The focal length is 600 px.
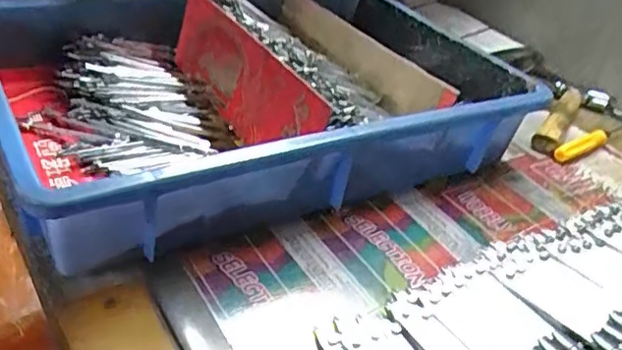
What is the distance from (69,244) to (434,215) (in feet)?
0.914

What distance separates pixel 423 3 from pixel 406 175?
375mm

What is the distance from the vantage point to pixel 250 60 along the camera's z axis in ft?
1.562

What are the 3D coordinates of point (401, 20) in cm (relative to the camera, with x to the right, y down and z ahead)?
(9.3, -16.1, 63.6)

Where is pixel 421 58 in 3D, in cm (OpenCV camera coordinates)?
(11.1, -11.9, 62.6)

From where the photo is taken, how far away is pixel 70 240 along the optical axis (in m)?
0.335

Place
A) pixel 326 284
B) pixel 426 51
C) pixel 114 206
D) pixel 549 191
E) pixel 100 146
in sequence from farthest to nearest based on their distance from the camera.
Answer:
pixel 426 51 → pixel 549 191 → pixel 100 146 → pixel 326 284 → pixel 114 206

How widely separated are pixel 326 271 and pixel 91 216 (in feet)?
0.537

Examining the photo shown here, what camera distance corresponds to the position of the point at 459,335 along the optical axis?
0.366 meters

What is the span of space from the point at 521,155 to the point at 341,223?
0.215m

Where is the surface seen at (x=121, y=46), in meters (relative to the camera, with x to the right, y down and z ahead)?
(-0.175, -0.118, 0.540)

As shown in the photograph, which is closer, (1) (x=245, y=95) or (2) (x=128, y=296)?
(2) (x=128, y=296)

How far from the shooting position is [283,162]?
389 mm

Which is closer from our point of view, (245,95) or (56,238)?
(56,238)

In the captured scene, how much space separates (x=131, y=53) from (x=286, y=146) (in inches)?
9.60

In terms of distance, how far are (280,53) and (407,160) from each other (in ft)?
0.440

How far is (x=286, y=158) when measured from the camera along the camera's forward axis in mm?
387

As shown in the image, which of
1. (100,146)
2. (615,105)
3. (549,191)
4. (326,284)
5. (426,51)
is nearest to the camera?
(326,284)

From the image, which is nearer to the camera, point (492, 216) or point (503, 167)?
point (492, 216)

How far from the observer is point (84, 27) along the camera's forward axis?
1.713ft

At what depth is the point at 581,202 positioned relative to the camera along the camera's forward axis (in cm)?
53.8

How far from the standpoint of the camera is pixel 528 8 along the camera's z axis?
744 millimetres

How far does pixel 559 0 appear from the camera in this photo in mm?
710
